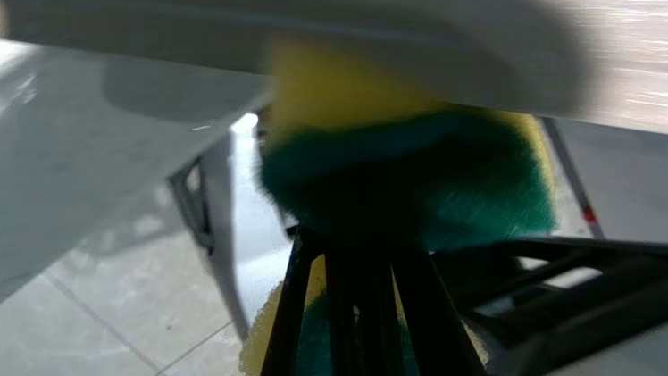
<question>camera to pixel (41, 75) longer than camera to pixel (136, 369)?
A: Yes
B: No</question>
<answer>B</answer>
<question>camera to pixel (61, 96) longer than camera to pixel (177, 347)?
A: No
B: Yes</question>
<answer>A</answer>
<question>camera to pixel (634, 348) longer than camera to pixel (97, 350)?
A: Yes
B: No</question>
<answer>B</answer>
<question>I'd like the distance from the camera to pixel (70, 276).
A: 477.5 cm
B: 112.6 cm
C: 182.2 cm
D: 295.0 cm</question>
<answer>B</answer>
